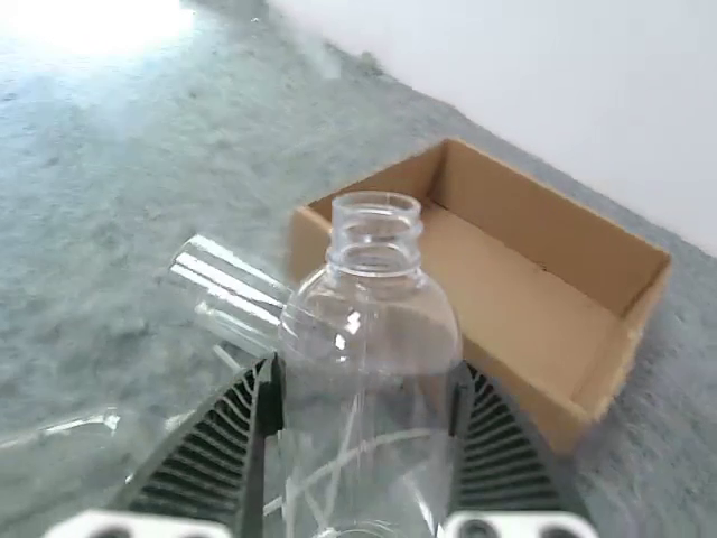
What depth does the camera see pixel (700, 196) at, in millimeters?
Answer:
385
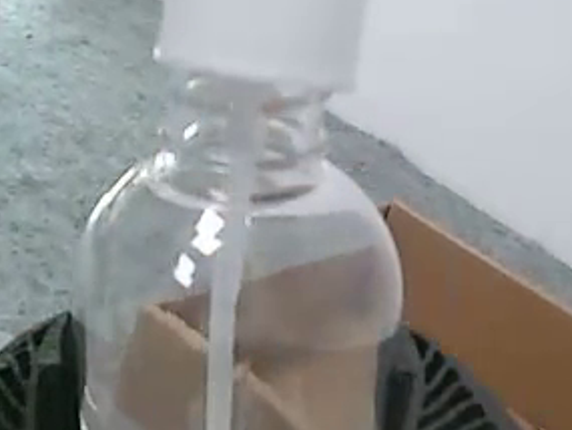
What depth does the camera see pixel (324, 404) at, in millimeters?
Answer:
119
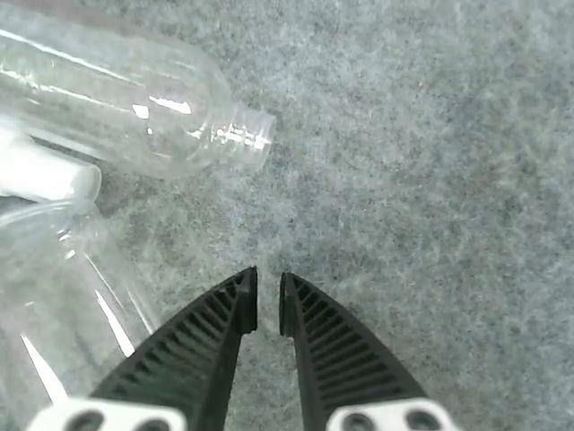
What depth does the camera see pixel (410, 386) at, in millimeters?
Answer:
85
